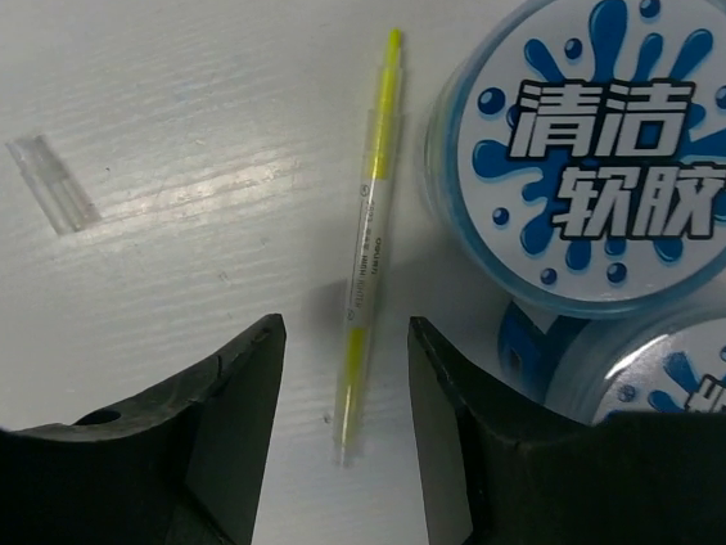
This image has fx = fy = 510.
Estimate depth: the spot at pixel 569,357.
0.114m.
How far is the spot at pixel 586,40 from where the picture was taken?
0.088m.
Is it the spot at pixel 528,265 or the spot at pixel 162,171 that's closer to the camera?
The spot at pixel 528,265.
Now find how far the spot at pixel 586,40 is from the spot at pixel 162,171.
0.130m.
